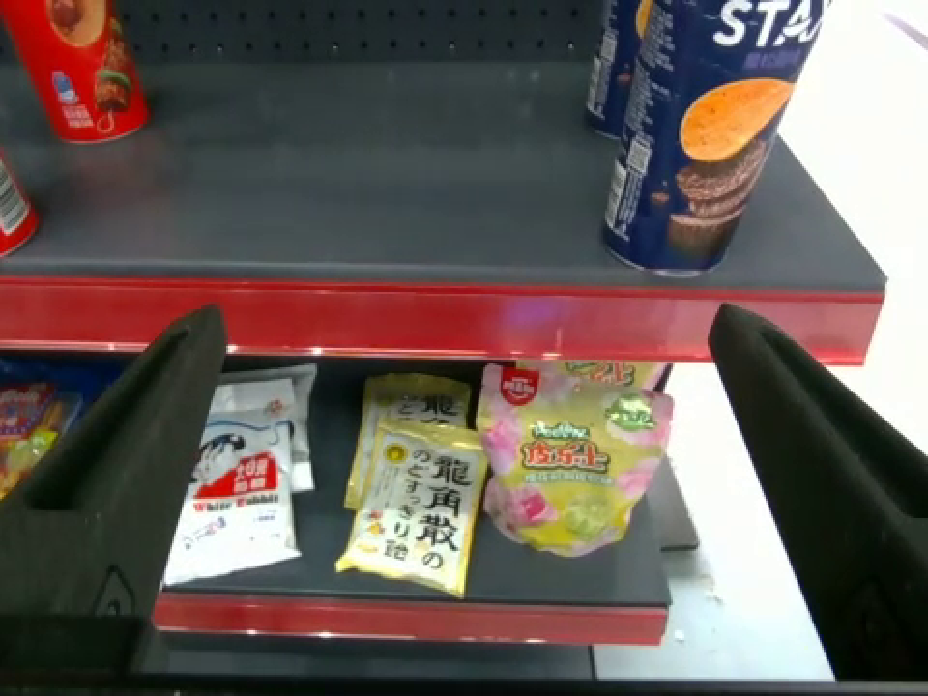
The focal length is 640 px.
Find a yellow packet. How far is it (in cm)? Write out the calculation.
Position in the image: (410, 538)
Opposite edges: (367, 492), (475, 515)
Apparent span = sqrt((475 - 367)**2 + (515 - 492)**2) = 110 px
Actual span ~ 12.1 cm
Depth = focal length * actual span / apparent span = 640 * 12.1 / 110 = 70.4 cm
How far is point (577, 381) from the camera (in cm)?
59.3
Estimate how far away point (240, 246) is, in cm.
34.9
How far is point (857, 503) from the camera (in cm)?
8.4
